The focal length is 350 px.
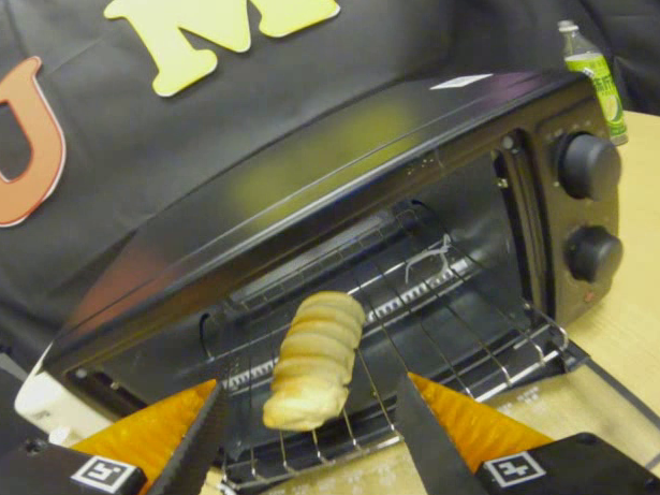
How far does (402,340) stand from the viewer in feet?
0.80

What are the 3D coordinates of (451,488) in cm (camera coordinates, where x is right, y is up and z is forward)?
(3.6, -7.9, 7.0)

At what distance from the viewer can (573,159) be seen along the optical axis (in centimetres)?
13.3

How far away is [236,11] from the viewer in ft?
1.44

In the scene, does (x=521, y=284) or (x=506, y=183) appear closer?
(x=506, y=183)

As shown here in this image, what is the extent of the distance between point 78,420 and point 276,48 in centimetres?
61.4

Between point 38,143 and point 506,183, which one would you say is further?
point 38,143

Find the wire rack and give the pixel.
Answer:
(473, 341)

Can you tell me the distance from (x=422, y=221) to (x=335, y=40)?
1.340 ft

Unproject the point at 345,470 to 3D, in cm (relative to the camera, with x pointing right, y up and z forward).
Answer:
(1.3, -17.9, 19.3)

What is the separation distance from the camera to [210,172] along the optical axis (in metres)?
0.51

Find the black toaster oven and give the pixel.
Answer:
(355, 148)

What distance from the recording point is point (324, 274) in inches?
13.56

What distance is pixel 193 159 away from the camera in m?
0.49

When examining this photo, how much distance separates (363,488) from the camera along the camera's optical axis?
0.17 metres

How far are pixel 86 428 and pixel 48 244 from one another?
17.82 inches

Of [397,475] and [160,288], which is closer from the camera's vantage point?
[160,288]

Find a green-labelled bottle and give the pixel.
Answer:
(597,78)

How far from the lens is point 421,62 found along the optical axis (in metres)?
0.52

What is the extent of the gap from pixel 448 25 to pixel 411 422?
716 millimetres
